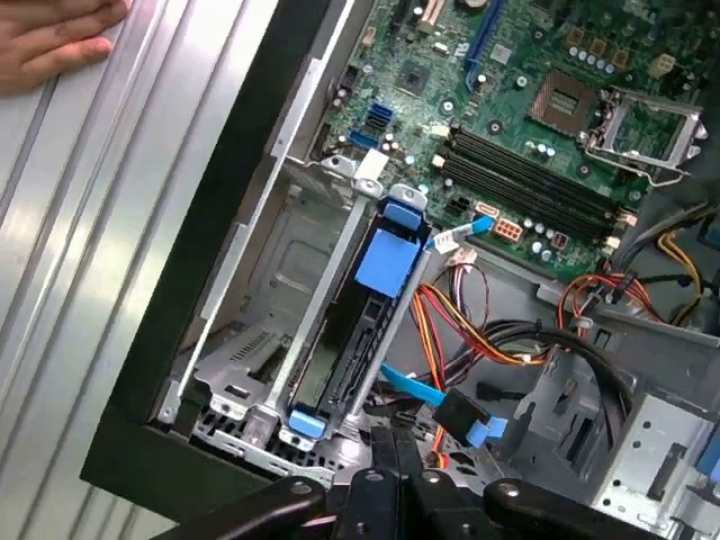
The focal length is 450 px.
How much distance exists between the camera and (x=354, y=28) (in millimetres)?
311

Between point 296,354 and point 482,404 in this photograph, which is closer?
point 296,354

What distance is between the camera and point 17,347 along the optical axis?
36.8 centimetres

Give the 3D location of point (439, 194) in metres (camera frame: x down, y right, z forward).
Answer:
(-0.062, 0.060, 0.336)

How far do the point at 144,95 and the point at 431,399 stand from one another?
0.32m

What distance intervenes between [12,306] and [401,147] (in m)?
0.34

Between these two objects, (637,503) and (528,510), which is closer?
(528,510)

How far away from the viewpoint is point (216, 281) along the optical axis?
192 mm

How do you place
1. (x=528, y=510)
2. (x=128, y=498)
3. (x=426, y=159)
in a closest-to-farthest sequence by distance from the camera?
(x=528, y=510) < (x=128, y=498) < (x=426, y=159)

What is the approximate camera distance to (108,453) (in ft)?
0.63

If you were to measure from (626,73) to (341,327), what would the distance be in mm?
297

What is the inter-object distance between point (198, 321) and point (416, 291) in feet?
0.51

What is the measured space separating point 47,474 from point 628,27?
0.58 meters

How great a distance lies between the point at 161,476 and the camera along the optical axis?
0.19 metres

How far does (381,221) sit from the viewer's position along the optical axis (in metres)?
0.20

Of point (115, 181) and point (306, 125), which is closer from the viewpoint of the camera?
point (306, 125)

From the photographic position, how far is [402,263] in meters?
0.20

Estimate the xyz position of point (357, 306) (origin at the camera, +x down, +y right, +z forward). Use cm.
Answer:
(1.4, -0.1, 20.6)

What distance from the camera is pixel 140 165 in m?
0.36

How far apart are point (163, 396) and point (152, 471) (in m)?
0.03

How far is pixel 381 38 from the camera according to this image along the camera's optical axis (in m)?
0.33

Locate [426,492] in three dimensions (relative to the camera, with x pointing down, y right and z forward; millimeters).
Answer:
(51, 16, 104)

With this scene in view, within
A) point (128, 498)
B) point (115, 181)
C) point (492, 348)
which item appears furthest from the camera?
point (115, 181)
